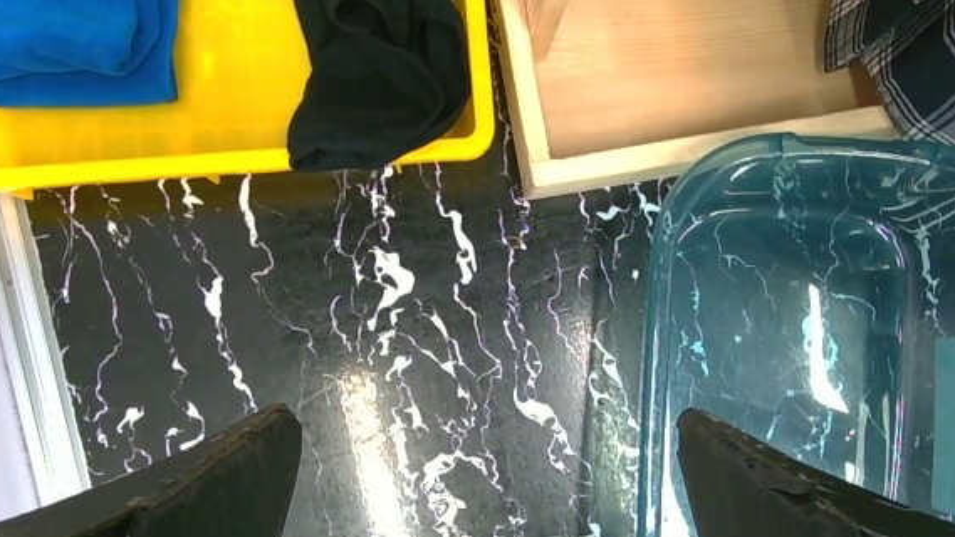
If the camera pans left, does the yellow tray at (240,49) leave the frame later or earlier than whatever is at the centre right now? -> later
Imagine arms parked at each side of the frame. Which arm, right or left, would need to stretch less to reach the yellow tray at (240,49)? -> left
